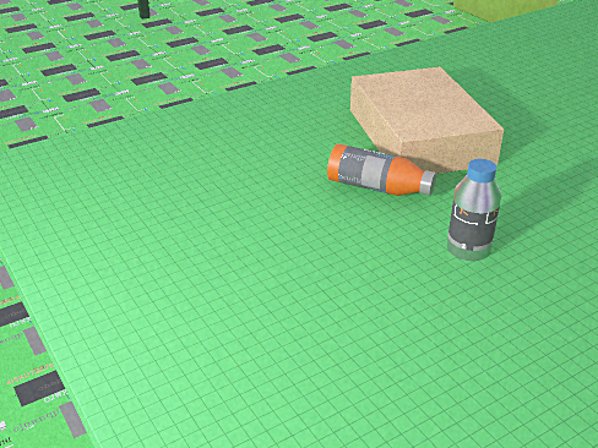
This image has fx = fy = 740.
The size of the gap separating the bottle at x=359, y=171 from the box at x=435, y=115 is 0.7 centimetres.
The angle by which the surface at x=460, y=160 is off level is 90°.
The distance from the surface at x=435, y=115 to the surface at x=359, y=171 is 15.8 centimetres.
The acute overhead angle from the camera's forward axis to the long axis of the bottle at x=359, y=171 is 66°.
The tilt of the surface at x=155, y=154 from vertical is 90°.
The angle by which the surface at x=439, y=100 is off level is 0°.
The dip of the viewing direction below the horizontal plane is 35°.
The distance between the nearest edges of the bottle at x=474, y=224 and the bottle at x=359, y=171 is 6.8 centimetres.
